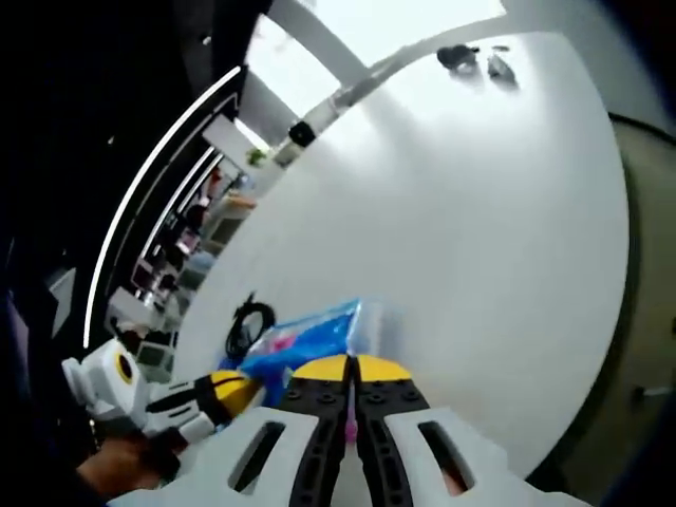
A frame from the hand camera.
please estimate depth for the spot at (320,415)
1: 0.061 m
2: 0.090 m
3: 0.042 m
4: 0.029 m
1: 0.061 m
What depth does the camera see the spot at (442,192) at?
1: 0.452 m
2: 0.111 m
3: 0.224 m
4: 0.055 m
3: 0.224 m
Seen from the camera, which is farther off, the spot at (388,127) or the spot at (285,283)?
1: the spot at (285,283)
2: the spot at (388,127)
2: the spot at (388,127)
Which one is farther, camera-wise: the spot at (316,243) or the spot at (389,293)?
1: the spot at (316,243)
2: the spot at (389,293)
1: the spot at (316,243)
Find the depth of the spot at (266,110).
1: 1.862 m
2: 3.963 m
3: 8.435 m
2: 3.963 m
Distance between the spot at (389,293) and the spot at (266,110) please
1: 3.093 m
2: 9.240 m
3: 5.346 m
3: 5.346 m
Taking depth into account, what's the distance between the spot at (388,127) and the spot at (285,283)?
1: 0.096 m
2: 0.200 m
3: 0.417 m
3: 0.417 m
